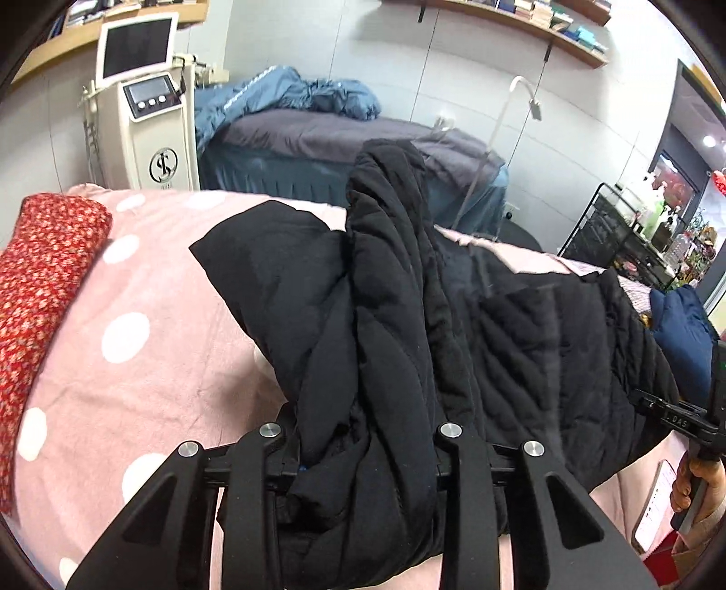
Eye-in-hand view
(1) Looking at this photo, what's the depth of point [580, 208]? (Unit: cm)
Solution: 110.0 centimeters
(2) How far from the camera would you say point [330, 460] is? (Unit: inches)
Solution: 2.6 inches
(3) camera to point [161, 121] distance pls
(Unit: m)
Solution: 0.630 meters
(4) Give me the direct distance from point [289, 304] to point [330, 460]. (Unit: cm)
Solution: 5.6 centimeters
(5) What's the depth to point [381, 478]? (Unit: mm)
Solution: 61 millimeters
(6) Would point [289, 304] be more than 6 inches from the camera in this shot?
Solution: no
